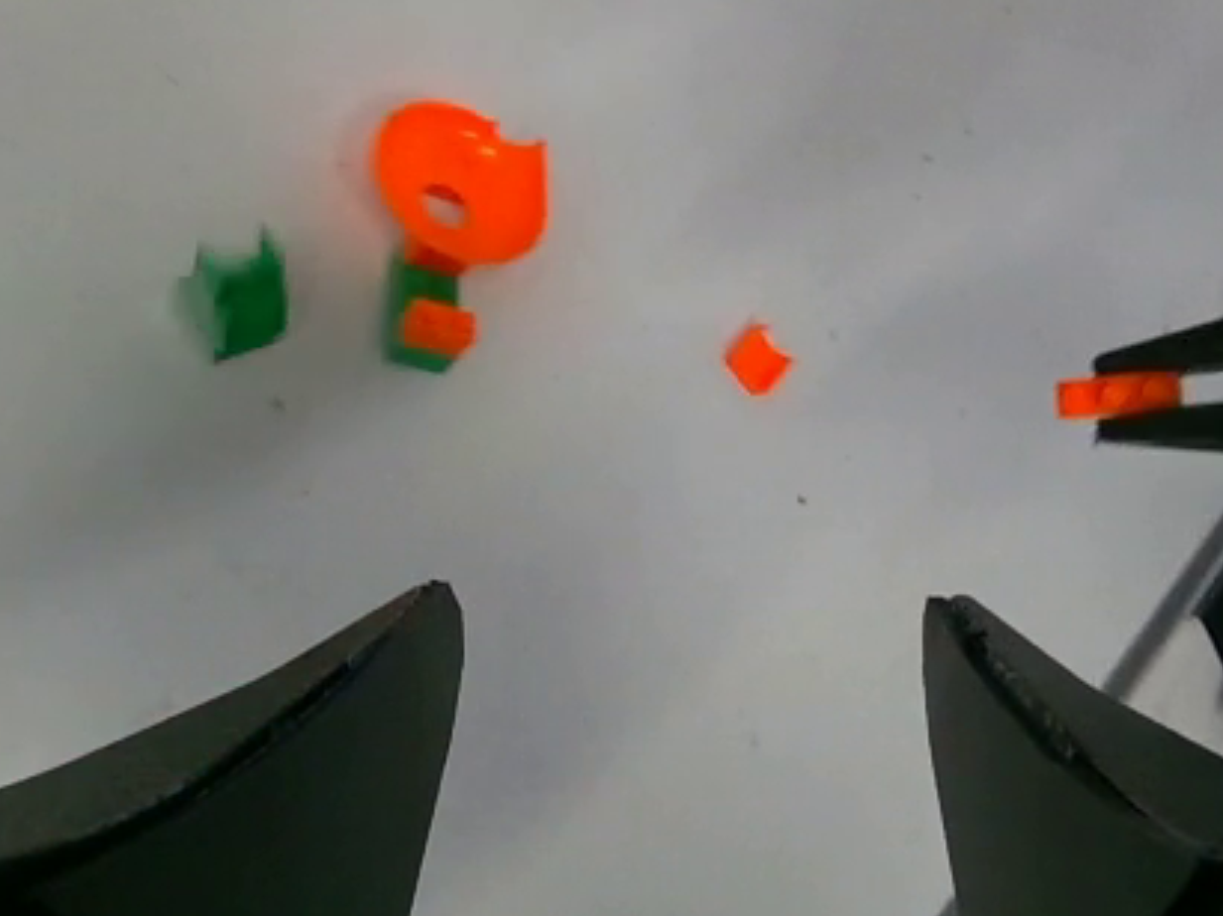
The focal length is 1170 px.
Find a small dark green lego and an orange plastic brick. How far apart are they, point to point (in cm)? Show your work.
Small dark green lego: pixel (233, 295), depth ≈ 26.1 cm
Orange plastic brick: pixel (1117, 394), depth ≈ 22.8 cm
Gap across the image ≈ 18.9 cm
Depth gap = 26.1 - 22.8 = 3.3 cm
Distance = sqrt(gap across the image^2 + depth gap^2) = sqrt(18.9^2 + 3.3^2) = 19.2 cm
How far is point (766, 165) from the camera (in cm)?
38.0
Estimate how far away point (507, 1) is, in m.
0.326
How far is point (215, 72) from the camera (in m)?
0.279
